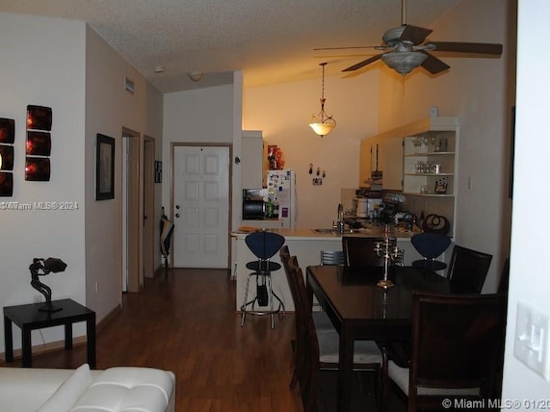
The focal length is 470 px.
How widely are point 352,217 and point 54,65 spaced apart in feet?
16.0

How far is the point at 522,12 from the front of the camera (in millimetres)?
1059

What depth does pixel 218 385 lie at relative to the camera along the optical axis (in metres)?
3.36

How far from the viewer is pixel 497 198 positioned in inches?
162

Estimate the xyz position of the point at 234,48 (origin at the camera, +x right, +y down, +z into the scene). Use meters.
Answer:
(-0.45, -1.75, 5.18)

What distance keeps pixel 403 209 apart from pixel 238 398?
4.27m

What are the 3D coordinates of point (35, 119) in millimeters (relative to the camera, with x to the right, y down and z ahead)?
(-1929, -694, 3703)

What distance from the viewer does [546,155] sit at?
38.1 inches

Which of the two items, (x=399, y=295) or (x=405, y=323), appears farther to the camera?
(x=399, y=295)

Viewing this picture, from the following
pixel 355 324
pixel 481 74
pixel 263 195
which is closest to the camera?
pixel 355 324

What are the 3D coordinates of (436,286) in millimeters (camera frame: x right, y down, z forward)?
(1113, 554, 3241)

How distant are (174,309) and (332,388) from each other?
2481mm

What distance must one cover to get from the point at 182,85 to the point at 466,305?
19.0 ft

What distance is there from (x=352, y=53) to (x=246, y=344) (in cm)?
414

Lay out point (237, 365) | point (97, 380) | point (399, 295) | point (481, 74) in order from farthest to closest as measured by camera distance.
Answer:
point (481, 74) → point (237, 365) → point (399, 295) → point (97, 380)

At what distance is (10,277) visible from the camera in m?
3.73

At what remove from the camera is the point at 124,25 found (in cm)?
409

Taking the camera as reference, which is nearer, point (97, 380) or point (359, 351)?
point (97, 380)

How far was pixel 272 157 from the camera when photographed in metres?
7.92

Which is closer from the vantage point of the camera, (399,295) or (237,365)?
(399,295)

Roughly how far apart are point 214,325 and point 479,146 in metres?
3.11

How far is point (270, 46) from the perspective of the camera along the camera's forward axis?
17.5 feet

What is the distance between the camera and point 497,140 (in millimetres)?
4114
